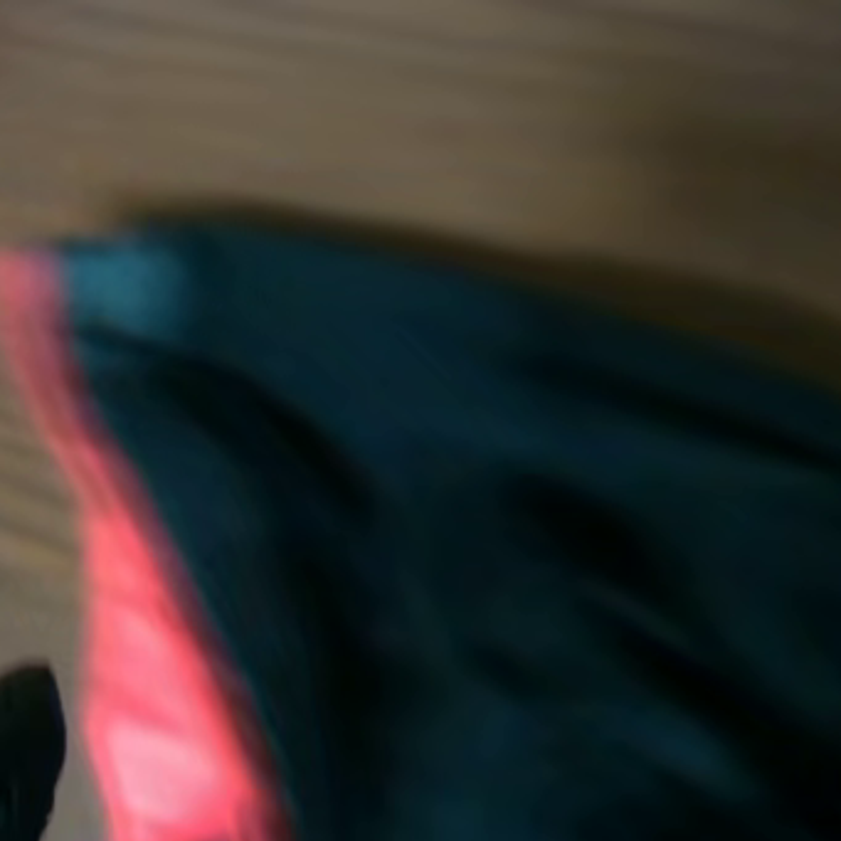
Q: Figure out the distance from the fingertips to the black cloth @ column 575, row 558.
A: 6 inches
